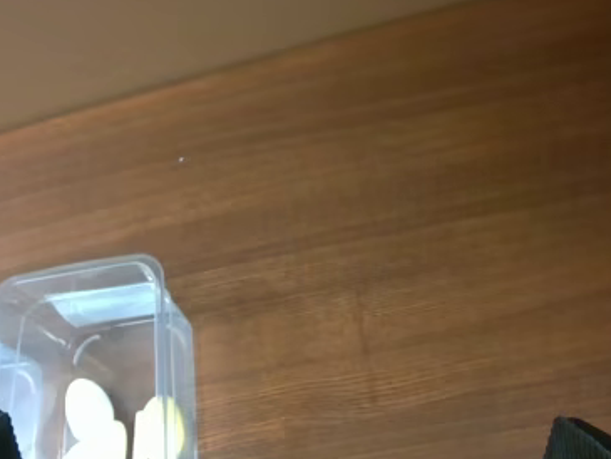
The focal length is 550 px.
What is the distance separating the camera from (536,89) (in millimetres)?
528

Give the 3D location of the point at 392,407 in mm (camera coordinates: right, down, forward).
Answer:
(64, 133, 405)

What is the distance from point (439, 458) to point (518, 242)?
186 mm

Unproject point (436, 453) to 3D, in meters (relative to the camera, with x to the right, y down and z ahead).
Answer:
(0.093, 0.160, 0.388)

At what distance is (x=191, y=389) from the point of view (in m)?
0.43

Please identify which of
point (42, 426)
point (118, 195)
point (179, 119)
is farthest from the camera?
point (179, 119)

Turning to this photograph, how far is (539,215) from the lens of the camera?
0.47m

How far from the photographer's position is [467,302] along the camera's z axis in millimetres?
438

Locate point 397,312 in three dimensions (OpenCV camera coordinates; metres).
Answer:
(0.073, 0.067, 0.441)

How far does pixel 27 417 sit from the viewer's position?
43.2 cm

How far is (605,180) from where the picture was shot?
474 millimetres

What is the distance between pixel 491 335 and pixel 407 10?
0.35 metres

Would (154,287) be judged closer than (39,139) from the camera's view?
Yes

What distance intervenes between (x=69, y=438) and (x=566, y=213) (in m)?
0.45

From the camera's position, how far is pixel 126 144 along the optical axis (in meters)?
0.56

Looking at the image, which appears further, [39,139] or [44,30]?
[39,139]

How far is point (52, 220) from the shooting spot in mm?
527

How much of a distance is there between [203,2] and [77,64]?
0.14 meters

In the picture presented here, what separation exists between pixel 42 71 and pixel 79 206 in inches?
5.66

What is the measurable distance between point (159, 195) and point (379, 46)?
277 mm

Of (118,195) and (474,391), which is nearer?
(474,391)

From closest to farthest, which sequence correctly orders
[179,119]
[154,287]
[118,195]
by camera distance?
[154,287]
[118,195]
[179,119]

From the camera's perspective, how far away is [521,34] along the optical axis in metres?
0.56
